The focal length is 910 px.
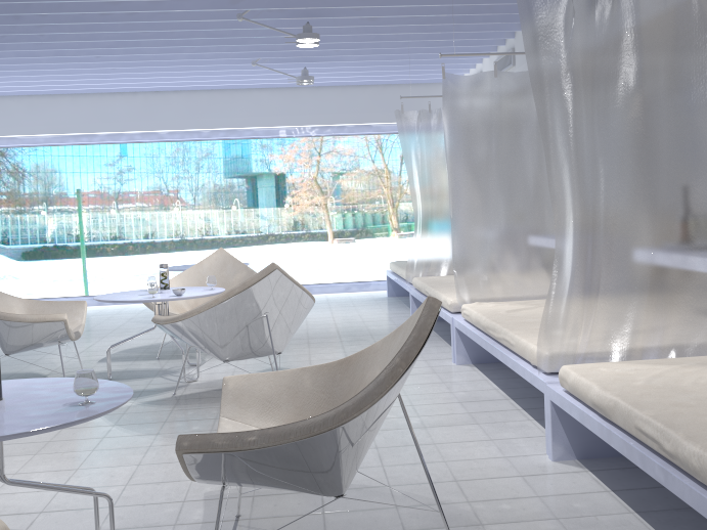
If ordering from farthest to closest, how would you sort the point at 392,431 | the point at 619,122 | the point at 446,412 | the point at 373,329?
the point at 373,329
the point at 446,412
the point at 392,431
the point at 619,122

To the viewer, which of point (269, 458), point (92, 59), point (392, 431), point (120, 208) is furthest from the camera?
point (120, 208)

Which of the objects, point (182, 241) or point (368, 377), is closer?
point (368, 377)

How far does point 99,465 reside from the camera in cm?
389

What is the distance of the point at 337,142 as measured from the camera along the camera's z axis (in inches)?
490

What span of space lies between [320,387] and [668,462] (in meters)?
1.18

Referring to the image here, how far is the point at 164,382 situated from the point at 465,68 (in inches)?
212

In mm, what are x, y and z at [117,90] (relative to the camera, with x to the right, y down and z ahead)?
(-2699, -1997, 10458)

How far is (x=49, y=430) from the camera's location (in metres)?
2.28

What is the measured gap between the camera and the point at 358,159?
1248 cm

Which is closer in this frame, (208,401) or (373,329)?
(208,401)

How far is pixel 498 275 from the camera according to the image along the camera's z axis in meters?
5.81

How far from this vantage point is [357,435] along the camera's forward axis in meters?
2.47

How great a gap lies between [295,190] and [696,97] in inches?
360

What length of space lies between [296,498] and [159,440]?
1178 mm

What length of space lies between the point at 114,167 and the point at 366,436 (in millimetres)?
10435

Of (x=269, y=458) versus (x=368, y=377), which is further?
(x=368, y=377)

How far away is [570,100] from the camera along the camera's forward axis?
11.5 ft

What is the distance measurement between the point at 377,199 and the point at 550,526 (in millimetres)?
9817

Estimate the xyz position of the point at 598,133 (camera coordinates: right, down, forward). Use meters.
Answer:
(0.98, -0.53, 3.58)

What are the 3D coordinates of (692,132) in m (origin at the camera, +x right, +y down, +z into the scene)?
(1.36, -0.53, 3.59)

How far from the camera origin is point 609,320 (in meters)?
3.62

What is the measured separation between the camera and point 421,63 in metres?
9.26
